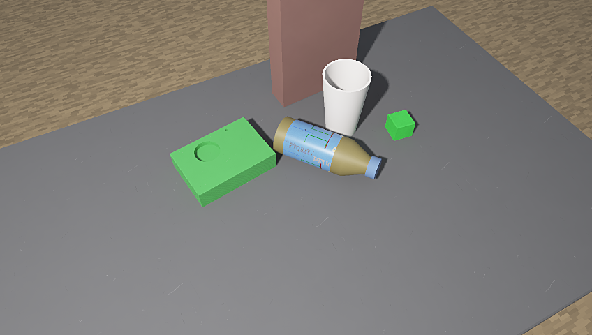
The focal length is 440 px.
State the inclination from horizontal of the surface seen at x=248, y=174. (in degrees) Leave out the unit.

90

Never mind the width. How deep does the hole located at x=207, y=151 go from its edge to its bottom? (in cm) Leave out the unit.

0.8

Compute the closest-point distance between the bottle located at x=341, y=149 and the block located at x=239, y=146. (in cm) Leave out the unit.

0.4

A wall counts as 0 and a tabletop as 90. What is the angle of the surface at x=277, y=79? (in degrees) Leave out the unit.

0

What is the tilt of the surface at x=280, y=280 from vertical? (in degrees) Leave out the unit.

90

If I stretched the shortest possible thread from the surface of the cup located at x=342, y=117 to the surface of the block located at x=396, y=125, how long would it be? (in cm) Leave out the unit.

4.2

